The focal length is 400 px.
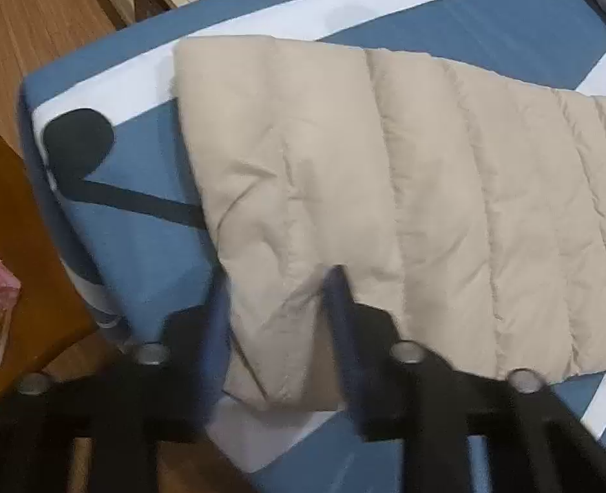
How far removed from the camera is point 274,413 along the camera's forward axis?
120 mm

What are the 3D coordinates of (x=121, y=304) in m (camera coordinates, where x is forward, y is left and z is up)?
(0.117, 0.057, -0.020)

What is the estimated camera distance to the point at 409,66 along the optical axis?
0.148m

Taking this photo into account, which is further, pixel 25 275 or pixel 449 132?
pixel 25 275

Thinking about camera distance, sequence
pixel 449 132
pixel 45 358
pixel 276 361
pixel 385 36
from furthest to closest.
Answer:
pixel 45 358 > pixel 385 36 > pixel 449 132 > pixel 276 361

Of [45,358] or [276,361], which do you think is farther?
[45,358]

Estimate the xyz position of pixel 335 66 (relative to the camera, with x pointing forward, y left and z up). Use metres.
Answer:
(0.138, -0.013, 0.067)

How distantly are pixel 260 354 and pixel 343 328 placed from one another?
0.101 ft

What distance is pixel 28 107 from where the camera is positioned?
12.2 centimetres

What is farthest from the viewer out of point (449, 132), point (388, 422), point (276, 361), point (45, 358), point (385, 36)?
point (45, 358)

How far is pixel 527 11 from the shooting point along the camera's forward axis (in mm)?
234

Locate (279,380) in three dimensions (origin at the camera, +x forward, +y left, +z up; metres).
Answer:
(0.115, 0.007, -0.040)

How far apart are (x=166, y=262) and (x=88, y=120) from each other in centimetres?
6.1

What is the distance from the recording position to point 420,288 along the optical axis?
129 millimetres

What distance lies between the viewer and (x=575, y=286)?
6.01 inches

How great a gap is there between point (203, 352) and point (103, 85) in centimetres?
10.9

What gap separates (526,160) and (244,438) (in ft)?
0.540

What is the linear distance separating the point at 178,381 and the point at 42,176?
105 mm

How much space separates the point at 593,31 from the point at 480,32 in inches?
8.19

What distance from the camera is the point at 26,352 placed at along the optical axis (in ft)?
1.173

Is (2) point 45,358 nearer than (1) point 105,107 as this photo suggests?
No

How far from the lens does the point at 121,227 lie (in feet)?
0.395

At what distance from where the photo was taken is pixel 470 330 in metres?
0.130
